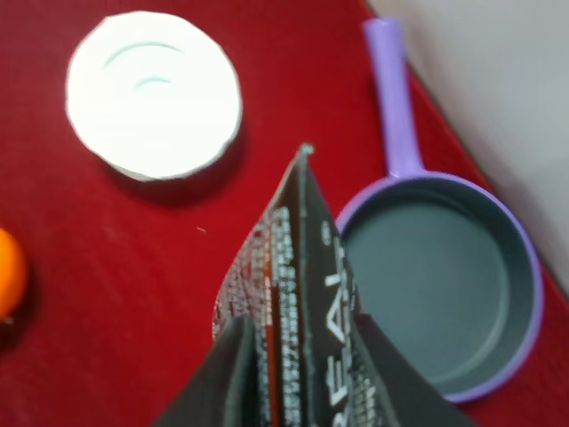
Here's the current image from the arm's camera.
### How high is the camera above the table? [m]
0.376 metres.

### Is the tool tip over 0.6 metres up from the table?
No.

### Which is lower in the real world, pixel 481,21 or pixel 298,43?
Pixel 298,43.

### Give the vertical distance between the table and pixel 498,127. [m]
0.035 metres.

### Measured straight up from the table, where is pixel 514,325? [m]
0.018 metres.

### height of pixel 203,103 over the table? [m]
0.030 metres.

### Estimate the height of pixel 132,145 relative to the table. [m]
0.034 metres.

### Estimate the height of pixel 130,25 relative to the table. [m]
0.037 metres.

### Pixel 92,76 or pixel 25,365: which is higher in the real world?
Pixel 92,76.

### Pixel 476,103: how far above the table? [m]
0.030 metres.

